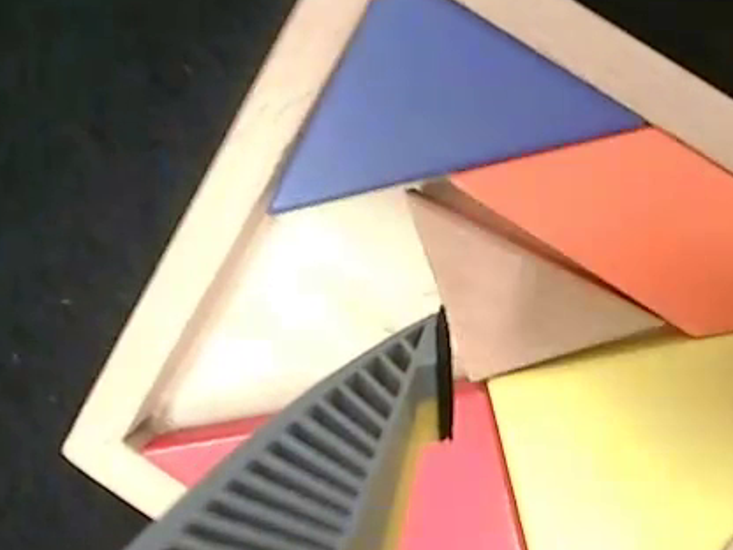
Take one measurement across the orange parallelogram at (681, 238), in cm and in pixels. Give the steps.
True span ≈ 2.7 cm
Opposite edges: (643, 307), (721, 167)
Span in the image = √((721 − 643)² + (307 − 167)²) = 160 px
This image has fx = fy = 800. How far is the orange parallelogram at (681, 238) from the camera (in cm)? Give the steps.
Distance from the camera = focal length × true span / span in the image = 800 × 2.7 / 160 = 13.5 cm
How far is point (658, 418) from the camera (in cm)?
14.1
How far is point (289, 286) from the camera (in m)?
0.151
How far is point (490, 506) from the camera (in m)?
0.148
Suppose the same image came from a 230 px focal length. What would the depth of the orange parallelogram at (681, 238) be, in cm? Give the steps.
Distance from the camera = focal length × true span / span in the image = 230 × 2.7 / 160 = 3.9 cm
